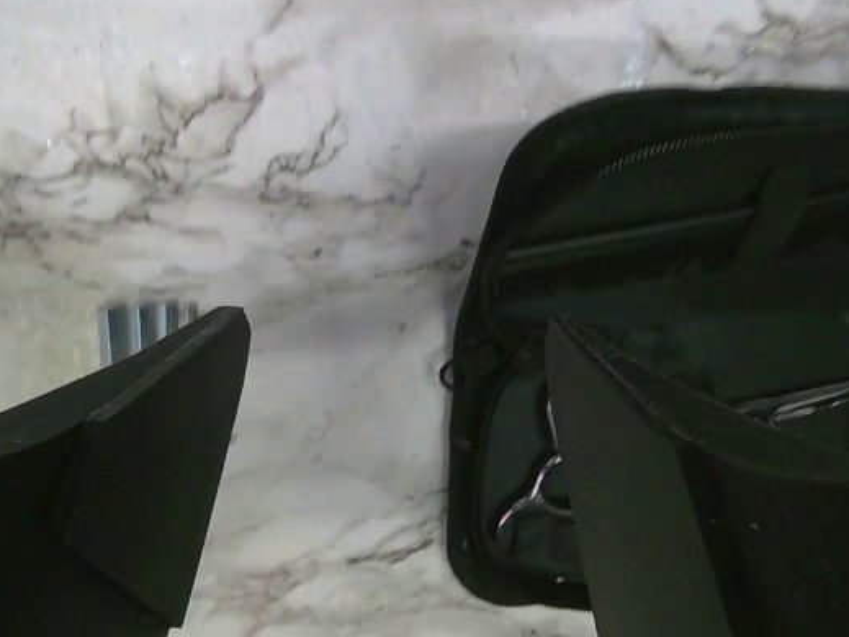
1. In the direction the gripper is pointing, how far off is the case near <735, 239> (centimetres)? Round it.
Approximately 5 cm.
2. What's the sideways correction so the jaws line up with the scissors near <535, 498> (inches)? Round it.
2 in to the right, roughly.
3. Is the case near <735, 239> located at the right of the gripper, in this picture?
yes
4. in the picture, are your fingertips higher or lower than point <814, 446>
The fingertips are higher in the picture.
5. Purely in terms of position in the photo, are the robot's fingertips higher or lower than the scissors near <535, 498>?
In the photo, the robot's fingertips appear higher than the scissors near <535, 498>.
